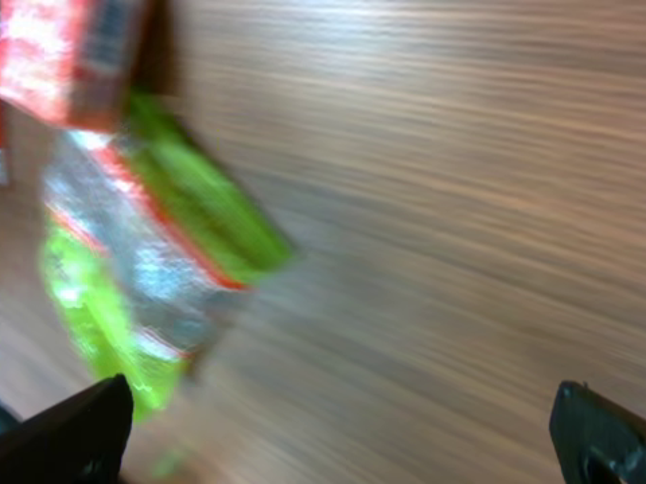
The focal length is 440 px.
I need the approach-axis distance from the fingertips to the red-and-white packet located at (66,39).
~0.110 m.

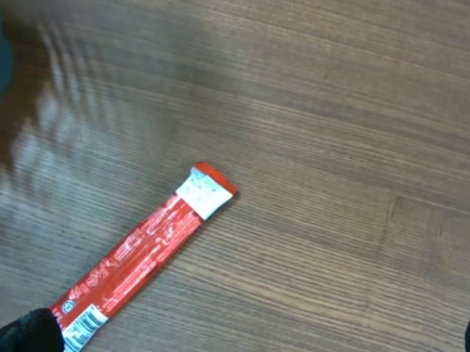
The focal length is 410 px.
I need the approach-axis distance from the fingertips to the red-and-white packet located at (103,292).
~0.122 m.

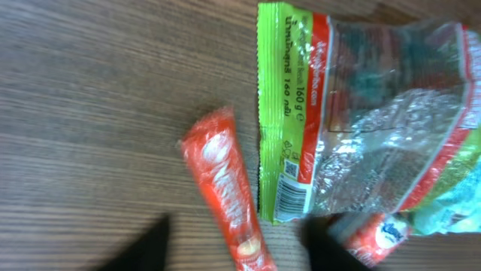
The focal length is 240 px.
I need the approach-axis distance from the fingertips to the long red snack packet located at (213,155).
~0.040 m.

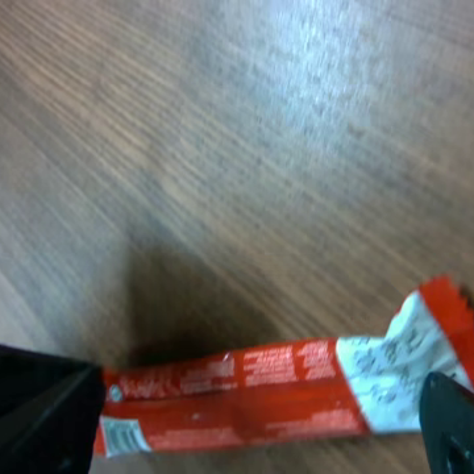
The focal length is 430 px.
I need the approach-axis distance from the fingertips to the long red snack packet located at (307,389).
~0.015 m.

